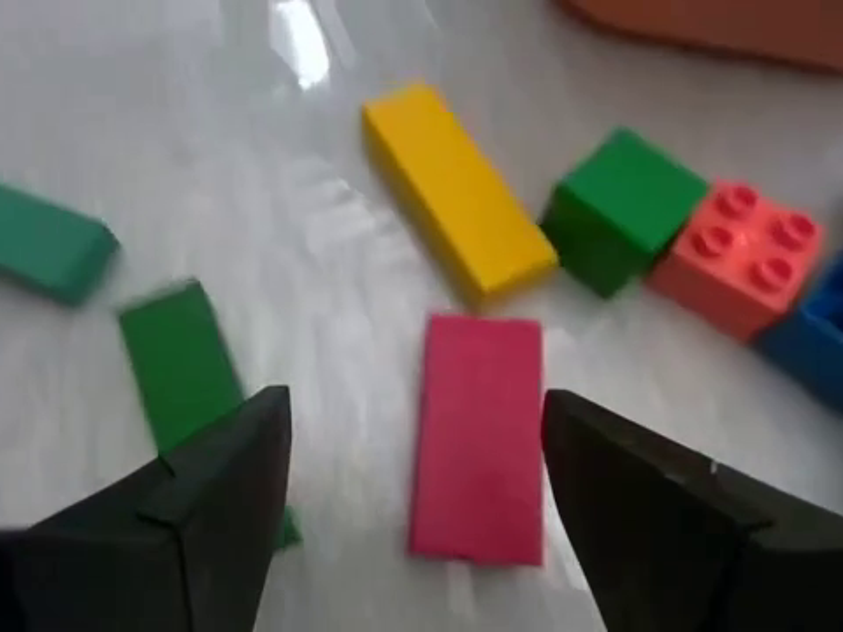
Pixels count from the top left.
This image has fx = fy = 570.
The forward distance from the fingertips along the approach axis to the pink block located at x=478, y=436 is 25 mm.
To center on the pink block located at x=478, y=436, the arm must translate right.
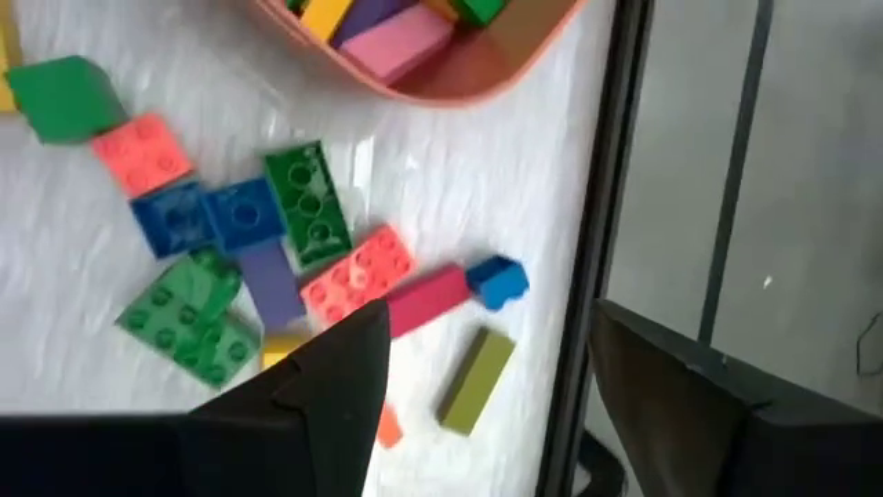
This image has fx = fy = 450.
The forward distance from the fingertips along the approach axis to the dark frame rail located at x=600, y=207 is 214 mm.
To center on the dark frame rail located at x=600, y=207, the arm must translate right.
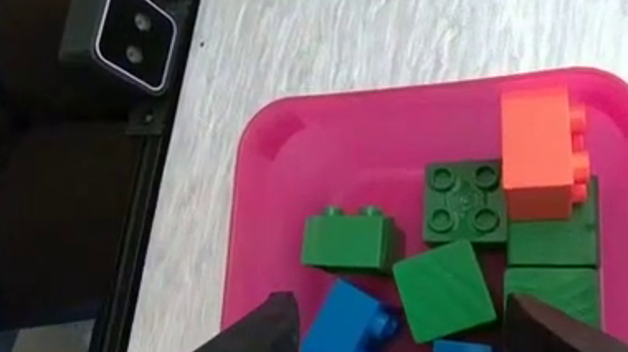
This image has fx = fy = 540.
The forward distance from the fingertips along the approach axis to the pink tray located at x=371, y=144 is 134 mm.
